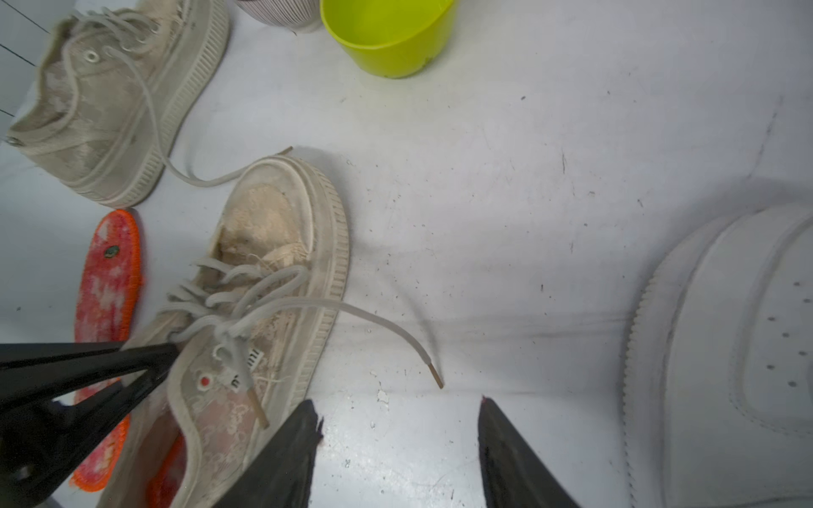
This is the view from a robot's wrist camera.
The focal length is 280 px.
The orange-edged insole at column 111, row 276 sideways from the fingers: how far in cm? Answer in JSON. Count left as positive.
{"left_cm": 27.8}
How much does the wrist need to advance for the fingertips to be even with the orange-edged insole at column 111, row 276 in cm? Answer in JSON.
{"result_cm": 17.4}
